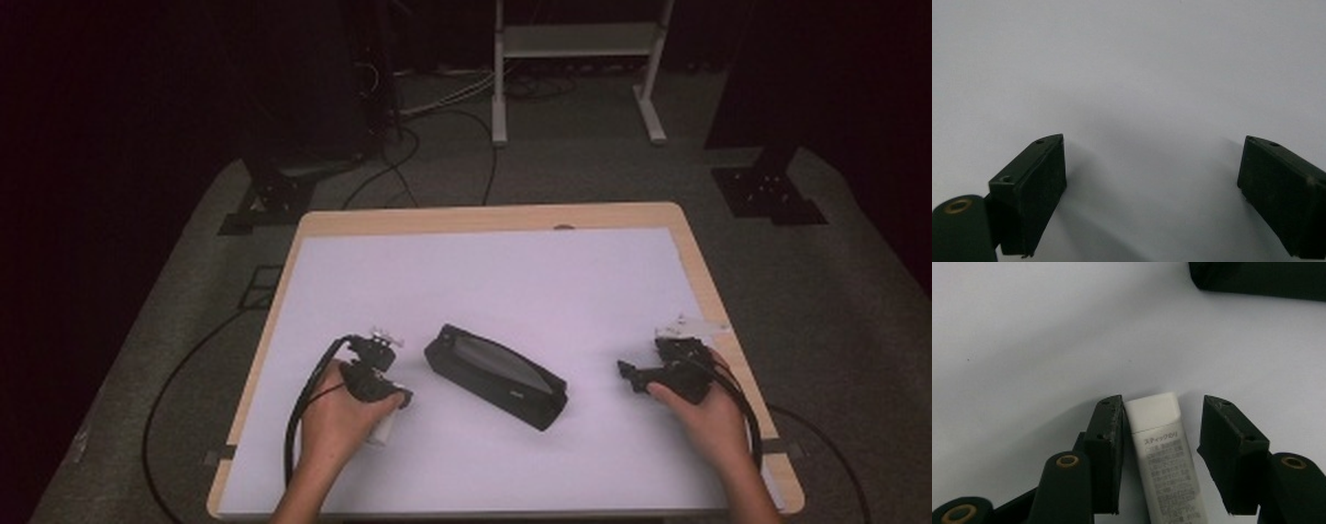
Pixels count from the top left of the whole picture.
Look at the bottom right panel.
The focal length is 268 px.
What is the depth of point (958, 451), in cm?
10.9
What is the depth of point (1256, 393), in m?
0.122
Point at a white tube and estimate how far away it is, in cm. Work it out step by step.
Pixel: (1169, 468)
Opposite edges: (1142, 479), (1194, 468)
Span in the image = √((1194 − 1142)² + (479 − 468)²) = 53 px
Actual span ≈ 1.9 cm
Depth = focal length × actual span / span in the image = 268 × 1.9 / 53 = 9.6 cm
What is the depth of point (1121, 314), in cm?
11.9
